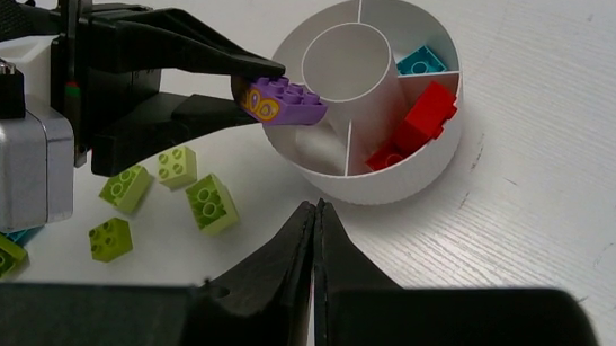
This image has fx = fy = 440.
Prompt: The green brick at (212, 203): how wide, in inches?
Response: 1.5in

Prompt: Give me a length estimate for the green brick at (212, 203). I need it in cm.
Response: 5.3cm

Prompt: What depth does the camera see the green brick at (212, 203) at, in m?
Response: 0.399m

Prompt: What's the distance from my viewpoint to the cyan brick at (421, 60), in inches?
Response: 14.4in

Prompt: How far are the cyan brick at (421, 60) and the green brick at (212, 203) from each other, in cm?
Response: 22.2cm

